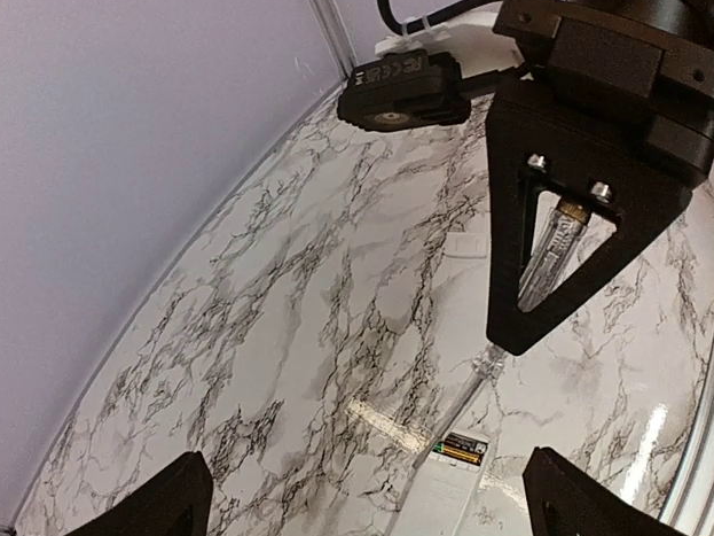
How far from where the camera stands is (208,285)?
533mm

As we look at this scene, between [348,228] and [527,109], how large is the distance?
1.340ft

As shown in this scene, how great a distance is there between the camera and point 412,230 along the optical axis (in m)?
0.468

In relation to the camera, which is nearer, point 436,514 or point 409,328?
point 436,514

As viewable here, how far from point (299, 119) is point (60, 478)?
767 millimetres

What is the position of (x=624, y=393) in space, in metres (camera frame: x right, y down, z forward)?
(0.246, 0.114, 0.285)

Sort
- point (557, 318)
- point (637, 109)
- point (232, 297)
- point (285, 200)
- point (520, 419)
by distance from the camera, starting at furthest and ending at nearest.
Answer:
point (285, 200) → point (232, 297) → point (520, 419) → point (557, 318) → point (637, 109)

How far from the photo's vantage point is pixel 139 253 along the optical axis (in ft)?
1.846

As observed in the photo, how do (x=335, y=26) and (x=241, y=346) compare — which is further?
(x=335, y=26)

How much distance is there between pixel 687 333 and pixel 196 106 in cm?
72.6

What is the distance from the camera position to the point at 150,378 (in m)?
0.475

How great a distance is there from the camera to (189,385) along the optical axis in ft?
1.468

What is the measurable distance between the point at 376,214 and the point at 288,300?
0.158 meters

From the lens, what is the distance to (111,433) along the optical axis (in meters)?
0.445

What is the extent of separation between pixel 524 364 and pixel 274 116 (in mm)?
602

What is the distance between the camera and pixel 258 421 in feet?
1.284

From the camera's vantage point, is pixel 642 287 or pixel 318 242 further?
pixel 318 242

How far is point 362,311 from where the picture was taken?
0.427 m

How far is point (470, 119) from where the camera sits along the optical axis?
552 mm

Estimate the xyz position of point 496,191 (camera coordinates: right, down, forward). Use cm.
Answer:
(4.3, -2.4, 11.3)

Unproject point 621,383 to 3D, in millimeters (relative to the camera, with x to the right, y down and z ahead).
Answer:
(246, 106, 290)

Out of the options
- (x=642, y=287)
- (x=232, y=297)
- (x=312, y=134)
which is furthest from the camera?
(x=312, y=134)

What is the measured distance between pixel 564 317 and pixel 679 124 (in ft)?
0.222
